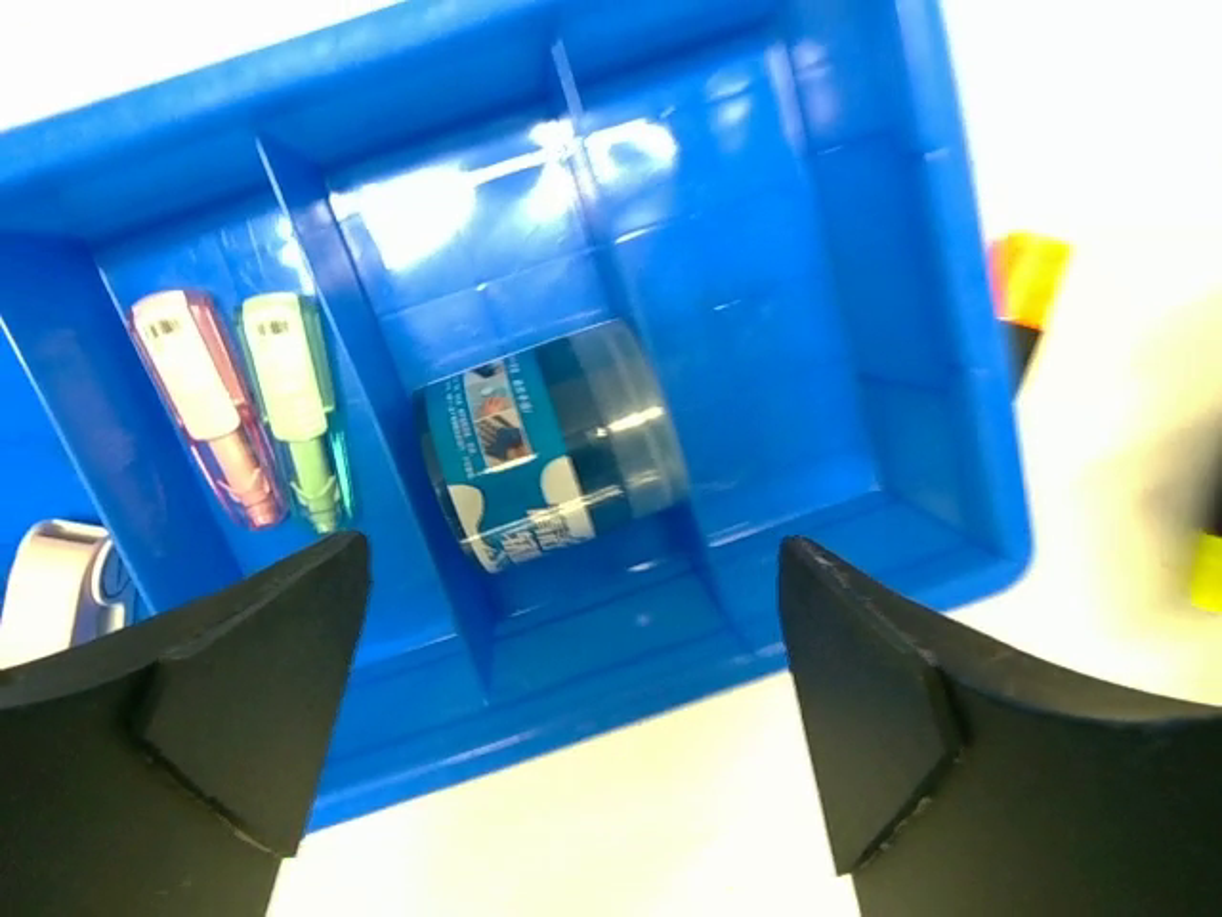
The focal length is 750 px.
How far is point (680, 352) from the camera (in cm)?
27.5
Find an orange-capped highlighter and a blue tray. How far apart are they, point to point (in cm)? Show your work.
Orange-capped highlighter: pixel (176, 325), depth ≈ 23.9 cm
Blue tray: pixel (485, 176), depth ≈ 25.2 cm
Offset across the image ≈ 11.1 cm
Depth offset = 25.2 − 23.9 = 1.3 cm
Straight-line distance = √(offset across the image² + depth offset²) = √(11.1² + 1.3²) = 11.2 cm
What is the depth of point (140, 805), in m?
0.078
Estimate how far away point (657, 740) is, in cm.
32.0
